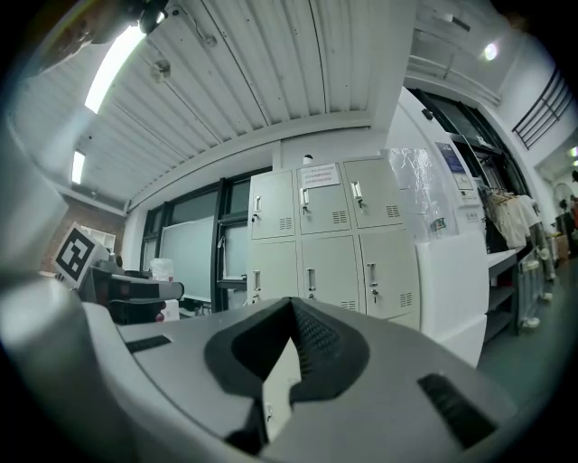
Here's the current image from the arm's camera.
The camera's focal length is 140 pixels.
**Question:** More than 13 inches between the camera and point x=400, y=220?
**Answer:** yes

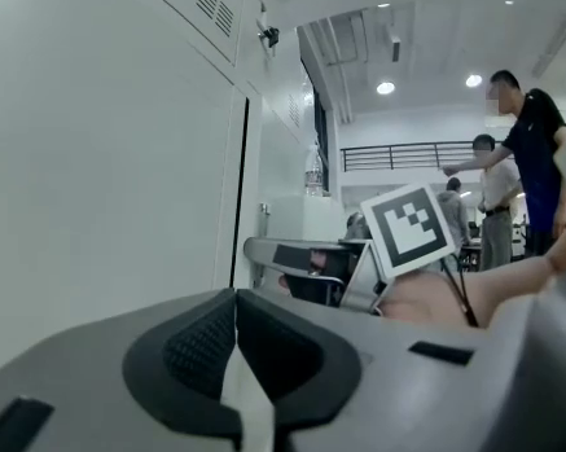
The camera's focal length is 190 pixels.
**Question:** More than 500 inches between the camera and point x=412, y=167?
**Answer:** no

